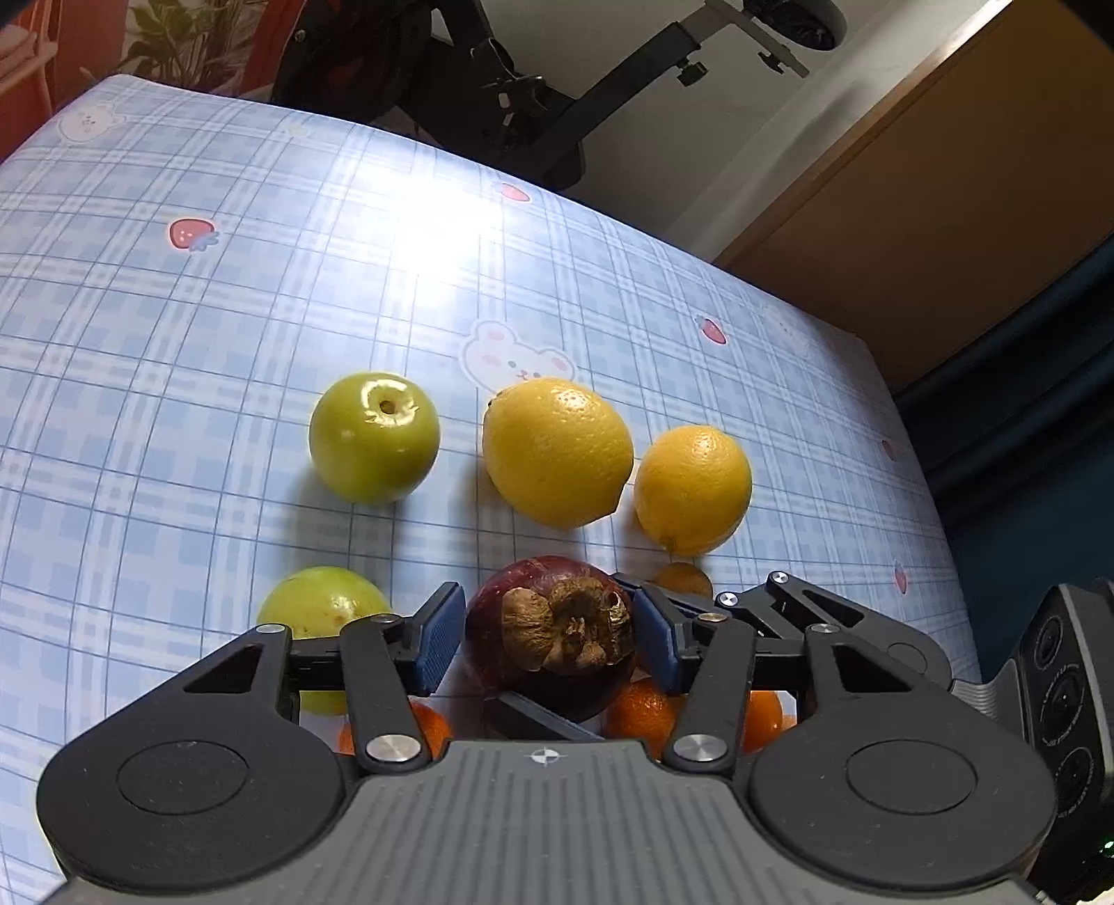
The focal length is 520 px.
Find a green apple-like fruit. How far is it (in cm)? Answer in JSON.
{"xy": [373, 425], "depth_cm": 15.7}
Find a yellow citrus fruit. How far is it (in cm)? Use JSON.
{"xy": [558, 450], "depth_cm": 18.3}
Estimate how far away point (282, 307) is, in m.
0.202
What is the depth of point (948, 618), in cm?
39.8
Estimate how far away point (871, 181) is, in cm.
43.8
